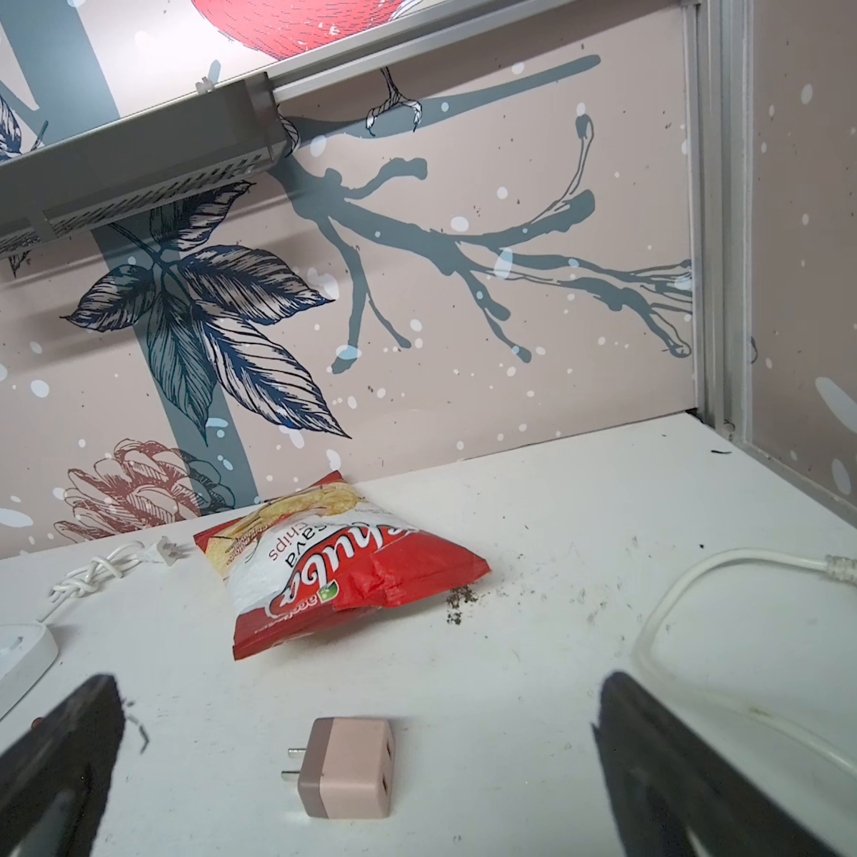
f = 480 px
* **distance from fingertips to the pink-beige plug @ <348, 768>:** 203 mm
